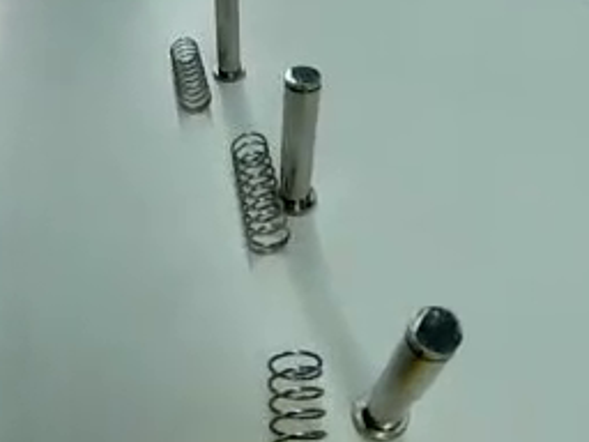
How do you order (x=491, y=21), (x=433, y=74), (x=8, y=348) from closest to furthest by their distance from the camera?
1. (x=8, y=348)
2. (x=433, y=74)
3. (x=491, y=21)

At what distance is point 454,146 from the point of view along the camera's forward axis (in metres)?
0.22

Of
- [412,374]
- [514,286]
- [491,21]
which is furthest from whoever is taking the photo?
[491,21]

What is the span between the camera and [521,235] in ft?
0.61

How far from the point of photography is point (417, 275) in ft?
0.56

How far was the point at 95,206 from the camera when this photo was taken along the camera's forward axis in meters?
0.19

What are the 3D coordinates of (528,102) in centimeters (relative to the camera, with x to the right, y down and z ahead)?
(13.4, -7.0, 25.2)

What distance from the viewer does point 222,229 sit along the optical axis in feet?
0.59

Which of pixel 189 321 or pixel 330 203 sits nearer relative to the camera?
pixel 189 321

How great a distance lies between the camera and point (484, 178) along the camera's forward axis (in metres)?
0.21

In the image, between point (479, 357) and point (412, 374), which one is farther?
point (479, 357)

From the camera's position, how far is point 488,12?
1.087 ft

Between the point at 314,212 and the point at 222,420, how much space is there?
87 mm

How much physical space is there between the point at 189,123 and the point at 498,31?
0.766 ft

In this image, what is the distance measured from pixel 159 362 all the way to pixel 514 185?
167mm

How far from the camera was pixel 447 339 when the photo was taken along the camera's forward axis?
9.1 centimetres

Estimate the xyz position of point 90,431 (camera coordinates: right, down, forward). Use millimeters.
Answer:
(-62, 63, 128)

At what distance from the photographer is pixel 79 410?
0.434ft

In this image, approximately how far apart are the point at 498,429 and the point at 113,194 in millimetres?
168

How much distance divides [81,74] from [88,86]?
0.02 meters

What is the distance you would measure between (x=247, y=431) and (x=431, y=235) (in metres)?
0.10

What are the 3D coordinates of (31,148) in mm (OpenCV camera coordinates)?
(-127, -36, 209)

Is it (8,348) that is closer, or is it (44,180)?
(8,348)
